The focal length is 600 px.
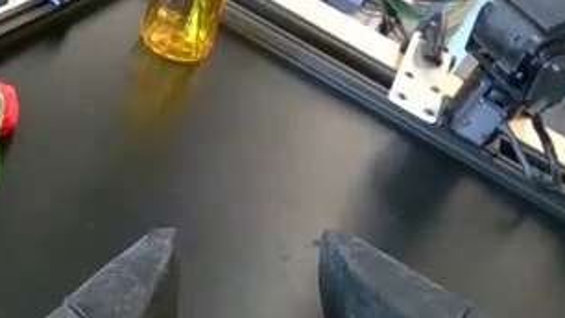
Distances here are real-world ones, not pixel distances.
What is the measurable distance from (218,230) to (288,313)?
7.2cm

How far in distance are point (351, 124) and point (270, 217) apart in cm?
17.3

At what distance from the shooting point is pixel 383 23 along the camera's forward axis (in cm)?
253.3

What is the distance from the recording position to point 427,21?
29.54 inches

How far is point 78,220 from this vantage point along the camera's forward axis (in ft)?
1.165

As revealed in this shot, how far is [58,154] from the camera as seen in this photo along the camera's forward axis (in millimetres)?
388

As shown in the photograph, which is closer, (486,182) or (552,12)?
(552,12)

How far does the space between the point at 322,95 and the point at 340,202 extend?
0.146 meters

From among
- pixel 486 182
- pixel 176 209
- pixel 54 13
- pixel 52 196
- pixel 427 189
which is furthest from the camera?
pixel 486 182

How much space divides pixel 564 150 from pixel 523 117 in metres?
0.141

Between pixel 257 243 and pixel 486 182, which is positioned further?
pixel 486 182

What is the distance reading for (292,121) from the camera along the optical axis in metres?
0.534

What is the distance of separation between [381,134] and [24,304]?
1.223 ft

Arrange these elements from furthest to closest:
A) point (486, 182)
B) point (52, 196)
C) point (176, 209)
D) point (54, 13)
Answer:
point (486, 182)
point (54, 13)
point (176, 209)
point (52, 196)

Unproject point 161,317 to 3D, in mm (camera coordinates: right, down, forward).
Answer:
(-16, 21, 80)

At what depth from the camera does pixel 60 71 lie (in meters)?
0.449

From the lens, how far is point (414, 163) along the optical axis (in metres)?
0.565

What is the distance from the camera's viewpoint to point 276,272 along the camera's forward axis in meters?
0.395

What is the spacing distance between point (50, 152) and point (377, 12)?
2.341m

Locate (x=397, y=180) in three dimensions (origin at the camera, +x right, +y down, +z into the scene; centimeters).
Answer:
(9.7, 1.8, 53.6)

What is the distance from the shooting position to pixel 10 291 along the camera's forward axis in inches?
11.87

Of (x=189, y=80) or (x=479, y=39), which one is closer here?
(x=189, y=80)

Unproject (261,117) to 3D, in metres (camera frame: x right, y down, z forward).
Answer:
(-0.020, -0.036, 0.519)
